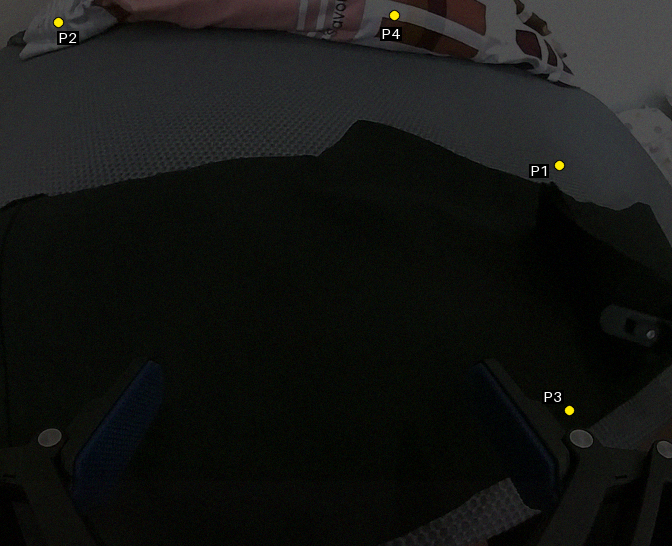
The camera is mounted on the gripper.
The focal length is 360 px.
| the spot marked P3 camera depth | 6.3 inches. |
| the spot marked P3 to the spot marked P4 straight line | 16.1 inches. |
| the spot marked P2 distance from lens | 10.2 inches. |
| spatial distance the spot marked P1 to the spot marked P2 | 24.3 inches. |
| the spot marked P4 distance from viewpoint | 12.8 inches. |
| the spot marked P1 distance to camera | 12.4 inches. |
